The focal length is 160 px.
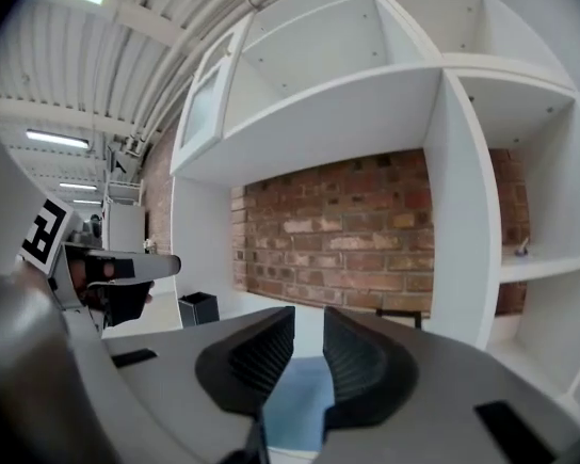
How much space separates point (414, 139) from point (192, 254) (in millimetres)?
714

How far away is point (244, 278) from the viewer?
0.72m

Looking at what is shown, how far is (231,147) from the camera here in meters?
0.34

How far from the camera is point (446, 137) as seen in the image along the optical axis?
0.15 meters

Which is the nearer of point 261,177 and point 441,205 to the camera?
point 441,205

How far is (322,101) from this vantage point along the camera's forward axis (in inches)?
8.05

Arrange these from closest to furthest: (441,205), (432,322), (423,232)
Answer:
(441,205) < (432,322) < (423,232)

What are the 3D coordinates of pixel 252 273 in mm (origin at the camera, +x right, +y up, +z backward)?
(-165, -180, -686)

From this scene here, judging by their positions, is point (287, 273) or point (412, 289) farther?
point (287, 273)

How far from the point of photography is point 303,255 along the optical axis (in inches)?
21.36

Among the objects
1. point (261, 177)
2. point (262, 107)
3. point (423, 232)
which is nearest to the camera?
point (423, 232)

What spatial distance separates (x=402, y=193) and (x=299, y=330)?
493mm

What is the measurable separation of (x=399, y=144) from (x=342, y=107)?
18.6cm

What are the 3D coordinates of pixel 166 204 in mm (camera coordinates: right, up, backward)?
(-1195, 258, -1372)

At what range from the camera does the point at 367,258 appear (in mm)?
424

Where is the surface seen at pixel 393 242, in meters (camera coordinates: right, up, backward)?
(0.280, -0.031, -0.383)

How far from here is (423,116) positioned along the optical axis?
0.19 m

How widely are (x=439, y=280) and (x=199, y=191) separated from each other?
2.404 ft

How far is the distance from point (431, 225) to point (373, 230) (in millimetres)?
157

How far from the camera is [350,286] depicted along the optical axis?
45.1cm

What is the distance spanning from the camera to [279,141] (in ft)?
1.06

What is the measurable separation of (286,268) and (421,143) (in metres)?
0.56

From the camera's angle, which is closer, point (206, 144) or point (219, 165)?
point (206, 144)
